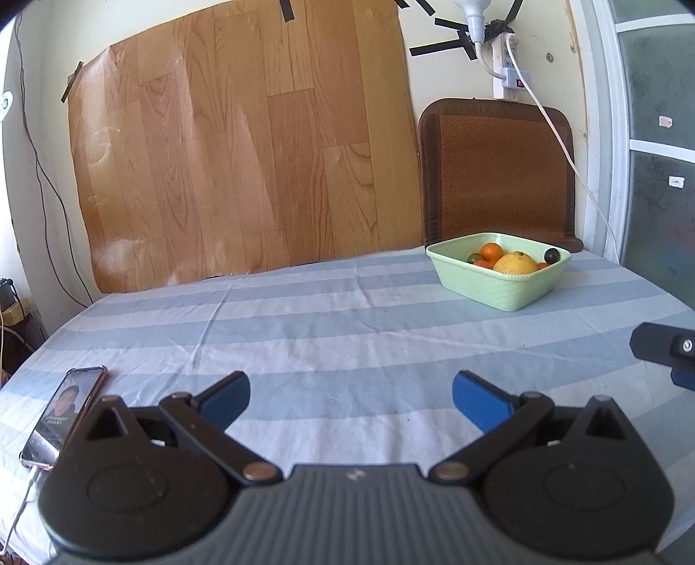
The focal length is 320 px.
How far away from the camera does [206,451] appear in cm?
6.4

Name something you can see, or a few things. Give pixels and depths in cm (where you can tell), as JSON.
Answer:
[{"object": "bowl", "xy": [499, 277], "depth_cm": 33.9}, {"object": "woven brown mat", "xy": [495, 173], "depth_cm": 57.7}, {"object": "bench", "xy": [347, 330], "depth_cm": 37.1}, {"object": "small orange", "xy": [490, 251], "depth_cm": 47.8}, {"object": "large yellow-orange fruit", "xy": [514, 263], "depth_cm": 36.5}, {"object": "phone", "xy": [65, 417]}]

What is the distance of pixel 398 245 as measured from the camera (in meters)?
0.648

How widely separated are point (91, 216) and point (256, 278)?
0.465m

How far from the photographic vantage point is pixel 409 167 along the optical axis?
580 millimetres

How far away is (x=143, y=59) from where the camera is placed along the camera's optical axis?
41.5 centimetres

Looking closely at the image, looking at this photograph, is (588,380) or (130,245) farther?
(130,245)

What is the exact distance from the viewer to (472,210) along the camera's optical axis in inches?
23.94

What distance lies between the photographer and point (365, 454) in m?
0.214

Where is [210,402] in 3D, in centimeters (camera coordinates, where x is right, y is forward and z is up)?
(-4.9, 9.8, -3.5)

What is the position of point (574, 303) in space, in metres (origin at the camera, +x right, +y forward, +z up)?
(0.296, 0.368, -0.006)

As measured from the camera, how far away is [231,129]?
524mm

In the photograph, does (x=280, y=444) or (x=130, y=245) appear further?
(x=130, y=245)

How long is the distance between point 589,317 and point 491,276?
14.8 cm

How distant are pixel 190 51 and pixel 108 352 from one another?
565mm

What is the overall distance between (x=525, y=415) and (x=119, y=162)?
0.776m

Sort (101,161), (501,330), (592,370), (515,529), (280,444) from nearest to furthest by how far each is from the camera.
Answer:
1. (515,529)
2. (280,444)
3. (592,370)
4. (501,330)
5. (101,161)

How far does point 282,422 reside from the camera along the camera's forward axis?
24.7cm
